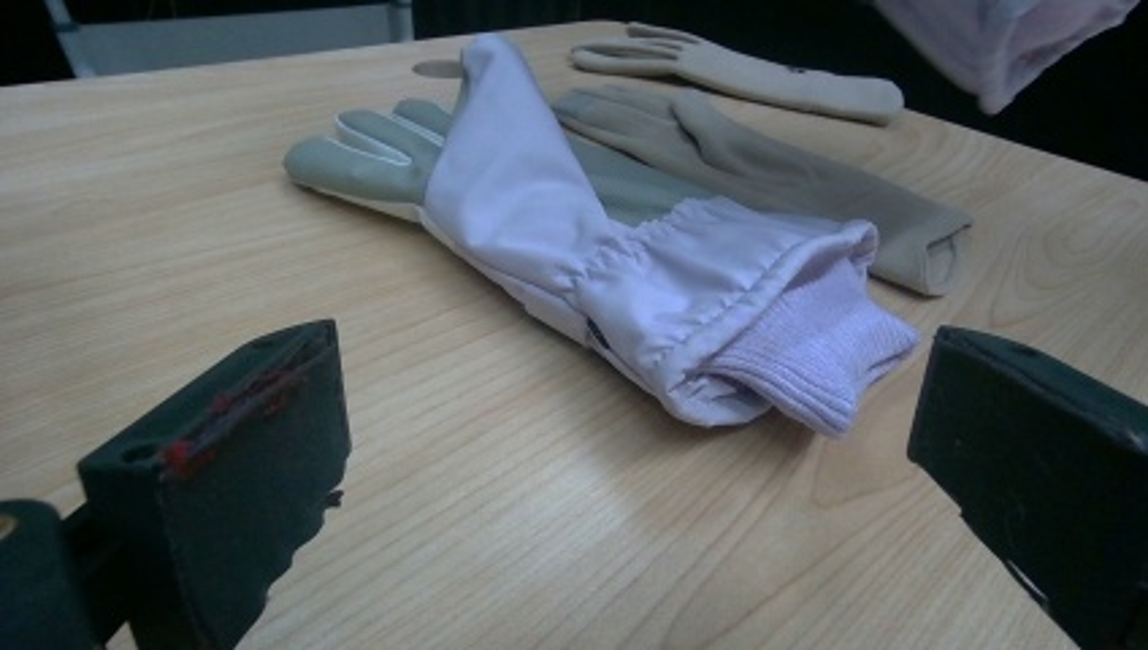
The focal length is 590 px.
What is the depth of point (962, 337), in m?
0.083
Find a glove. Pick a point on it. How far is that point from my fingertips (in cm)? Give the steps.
Where the fingertips would meet: at (624, 364), depth ≈ 11.4 cm
Glove: at (659, 52), depth ≈ 44.9 cm
Ahead = object depth − fingertip depth = 44.9 − 11.4 = 33.5 cm
Right of the fingertips ≈ 5.6 cm
Down from the fingertips ≈ -21.7 cm
Distance = √(ahead² + right² + down²) = √(33.5² + 5.6² + (-21.7)²) = 40.3 cm
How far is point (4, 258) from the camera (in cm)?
21.5
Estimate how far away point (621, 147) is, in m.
0.328
